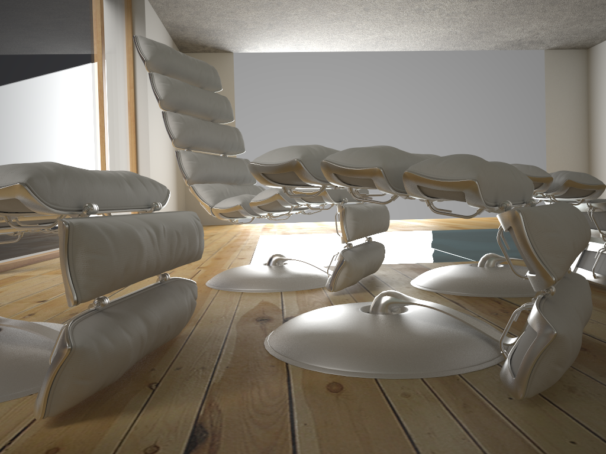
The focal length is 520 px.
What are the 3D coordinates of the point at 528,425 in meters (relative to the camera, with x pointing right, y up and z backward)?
(0.31, -0.30, -0.73)

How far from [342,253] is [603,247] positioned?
2.84 ft

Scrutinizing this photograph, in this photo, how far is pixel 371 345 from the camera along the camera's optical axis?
100 cm

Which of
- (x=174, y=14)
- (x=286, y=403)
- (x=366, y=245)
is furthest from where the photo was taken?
(x=174, y=14)

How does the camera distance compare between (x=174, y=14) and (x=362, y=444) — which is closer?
(x=362, y=444)

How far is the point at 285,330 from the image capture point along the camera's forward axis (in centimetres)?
116

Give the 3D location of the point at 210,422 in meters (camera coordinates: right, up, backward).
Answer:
(-0.13, -0.31, -0.76)

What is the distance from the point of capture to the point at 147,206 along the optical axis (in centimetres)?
116

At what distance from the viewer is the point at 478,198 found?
0.83 meters

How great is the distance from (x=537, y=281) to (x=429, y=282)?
1057 millimetres

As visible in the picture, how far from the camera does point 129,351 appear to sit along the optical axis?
34.6 inches

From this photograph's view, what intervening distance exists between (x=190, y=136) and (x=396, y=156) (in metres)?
1.22

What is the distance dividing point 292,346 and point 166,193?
490 mm

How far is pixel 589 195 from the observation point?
5.44 feet

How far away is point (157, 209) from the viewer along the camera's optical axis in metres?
1.15

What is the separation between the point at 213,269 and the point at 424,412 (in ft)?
6.06

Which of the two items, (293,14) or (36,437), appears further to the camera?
(293,14)

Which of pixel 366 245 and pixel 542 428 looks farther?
pixel 366 245

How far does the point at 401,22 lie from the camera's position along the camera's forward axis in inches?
250

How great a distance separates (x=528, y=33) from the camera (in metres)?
6.94

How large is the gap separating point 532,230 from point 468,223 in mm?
5688

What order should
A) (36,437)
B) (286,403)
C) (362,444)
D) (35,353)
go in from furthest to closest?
(35,353) → (286,403) → (36,437) → (362,444)

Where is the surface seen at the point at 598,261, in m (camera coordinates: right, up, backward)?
(0.99, -0.17, -1.75)
